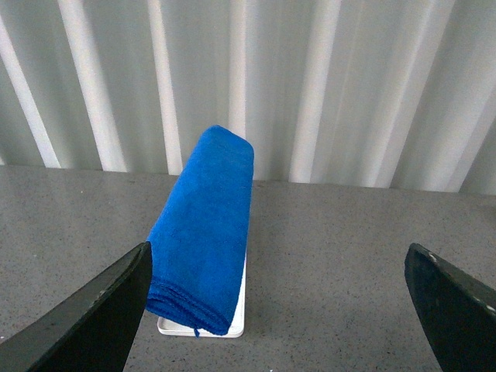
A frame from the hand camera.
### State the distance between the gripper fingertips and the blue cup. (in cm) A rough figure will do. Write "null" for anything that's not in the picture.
null

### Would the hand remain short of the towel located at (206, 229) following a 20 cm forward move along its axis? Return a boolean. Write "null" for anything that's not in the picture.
false

